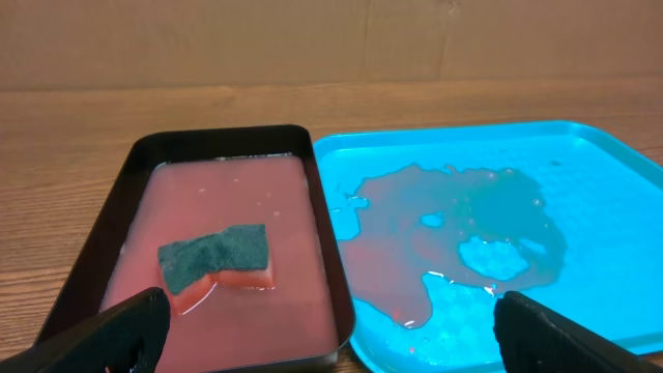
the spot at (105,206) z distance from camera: 27.5 centimeters
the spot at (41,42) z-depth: 50.9 centimeters
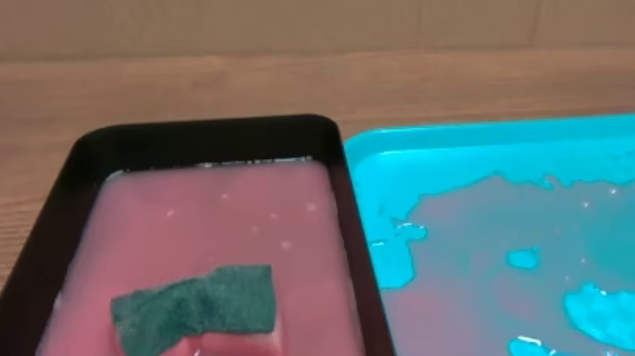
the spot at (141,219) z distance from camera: 36.0 centimeters
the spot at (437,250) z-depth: 32.9 centimeters
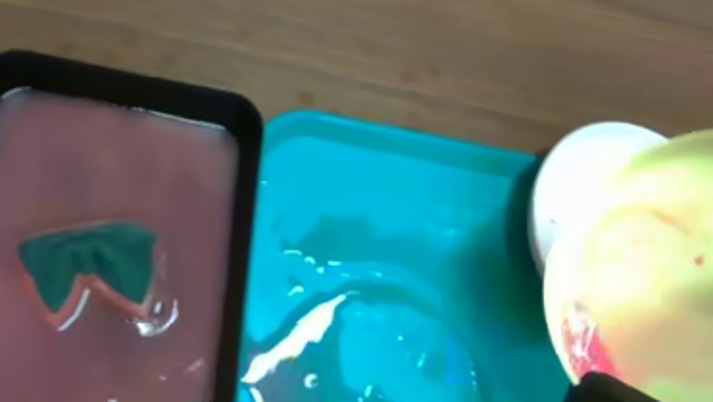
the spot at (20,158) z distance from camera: 38.3 centimeters
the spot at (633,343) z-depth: 39.2 centimeters
